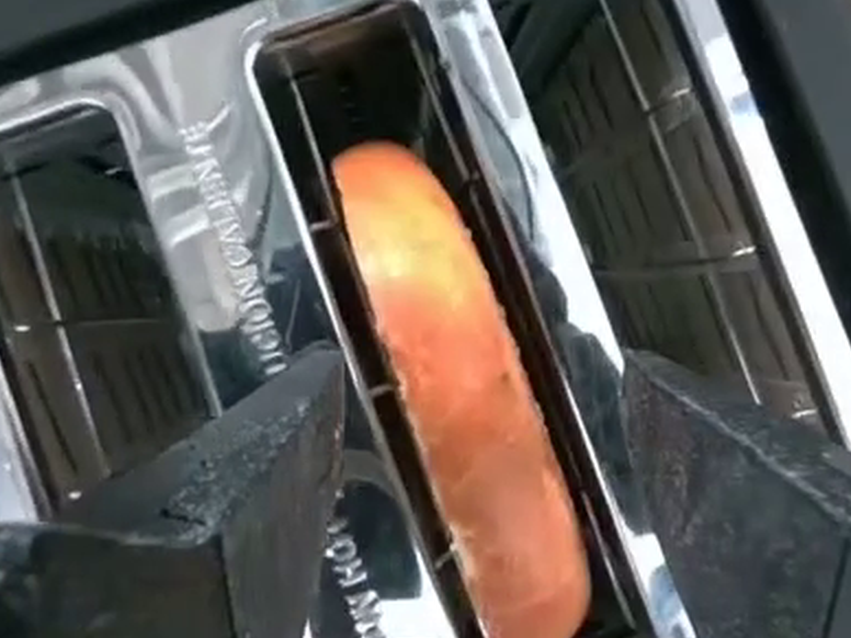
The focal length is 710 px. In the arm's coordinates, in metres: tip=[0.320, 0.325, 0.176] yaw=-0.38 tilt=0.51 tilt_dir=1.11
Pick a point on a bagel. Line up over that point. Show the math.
Bagel: at (448, 402)
Spot straight below the gripper: (480, 379)
Offset right in the image ≈ -0.005 m
Offset up in the image ≈ -0.003 m
Image right, in the arm's axes = (cos(yaw), sin(yaw)) = (cos(-0.38), sin(-0.38)) = (0.929, -0.371)
Image up, in the arm's axes = (-sin(yaw), cos(yaw)) = (0.371, 0.929)
Move = offset right × image right + offset up × image up = -0.005 × (0.929, -0.371) + (-0.003) × (0.371, 0.929) = (-0.006, -0.001) m
Target = tip + move = (0.320, 0.325) + (-0.006, -0.001) = (0.314, 0.324) m
Distance to move = √((-0.006)² + (-0.001)²) = 0.006 m
Lined up before the move (within 0.02 m)? 0.006 < 0.02, so yes
